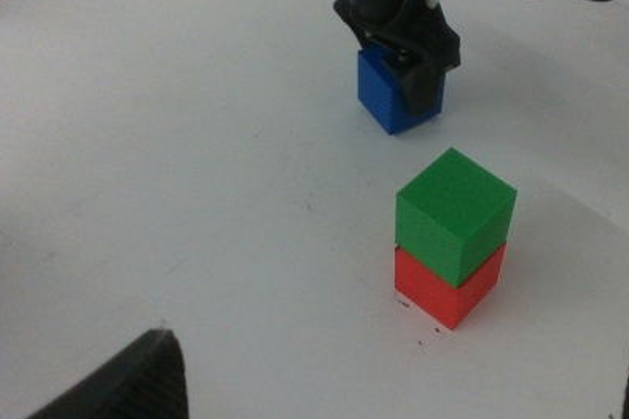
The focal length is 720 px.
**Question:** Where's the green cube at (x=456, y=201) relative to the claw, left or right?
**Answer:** Right.

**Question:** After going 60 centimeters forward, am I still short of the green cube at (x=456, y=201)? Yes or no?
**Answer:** No.

